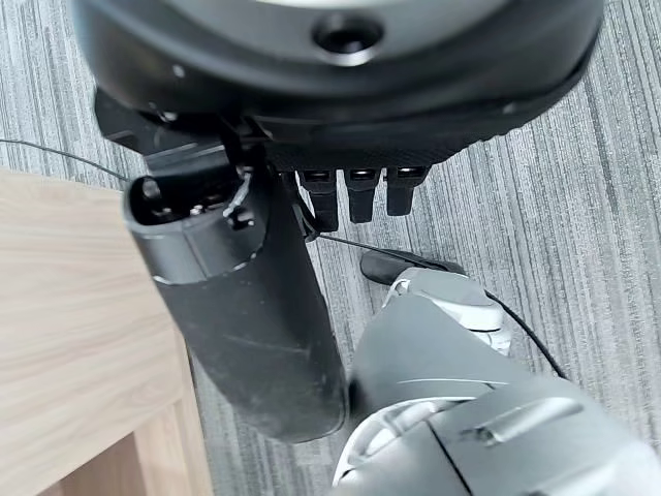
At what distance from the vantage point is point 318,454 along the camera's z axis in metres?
0.60

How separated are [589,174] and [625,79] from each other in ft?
0.49

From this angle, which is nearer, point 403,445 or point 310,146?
point 310,146

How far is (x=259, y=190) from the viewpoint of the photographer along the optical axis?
0.06 meters

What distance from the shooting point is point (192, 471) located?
0.60 metres

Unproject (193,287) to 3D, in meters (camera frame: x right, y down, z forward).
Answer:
(-0.029, 0.006, 0.067)

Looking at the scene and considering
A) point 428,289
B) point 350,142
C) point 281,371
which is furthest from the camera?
point 428,289

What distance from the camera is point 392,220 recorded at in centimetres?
55.3

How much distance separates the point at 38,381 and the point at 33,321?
0.07 m

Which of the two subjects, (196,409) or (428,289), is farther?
(196,409)

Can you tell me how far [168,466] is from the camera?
58.9 cm

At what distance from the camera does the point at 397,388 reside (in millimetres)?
128

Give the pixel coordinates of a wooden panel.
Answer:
(63, 309)

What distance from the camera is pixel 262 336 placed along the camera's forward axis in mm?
79

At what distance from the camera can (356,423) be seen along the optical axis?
126mm

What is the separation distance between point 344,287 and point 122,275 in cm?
36.3

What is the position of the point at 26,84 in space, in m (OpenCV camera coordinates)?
(-0.644, -0.368, 0.648)

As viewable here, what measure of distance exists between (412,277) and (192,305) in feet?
0.89
